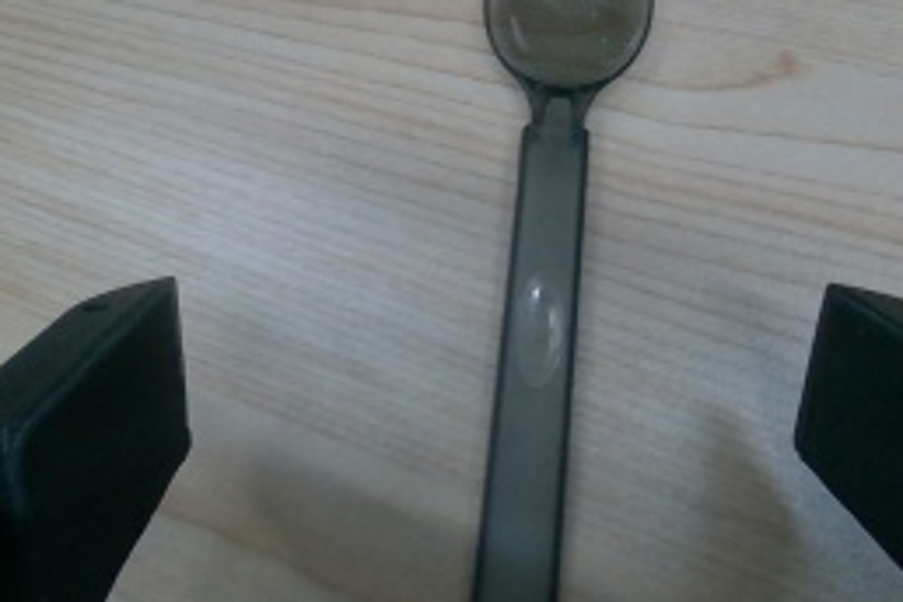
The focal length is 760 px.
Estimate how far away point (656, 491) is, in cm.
10.8
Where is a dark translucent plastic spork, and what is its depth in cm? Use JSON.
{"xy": [568, 12], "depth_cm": 13.9}
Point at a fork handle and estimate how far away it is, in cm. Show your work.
Location: (516, 572)
Endpoints: (500, 391), (570, 396)
Apparent size = √((570 − 500)² + (396 − 391)²) = 70 px
Actual size ≈ 1.0 cm
Distance from the camera = focal length × actual size / apparent size = 760 × 1.0 / 70 = 10.9 cm
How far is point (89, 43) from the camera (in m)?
0.155
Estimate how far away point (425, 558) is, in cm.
10.6
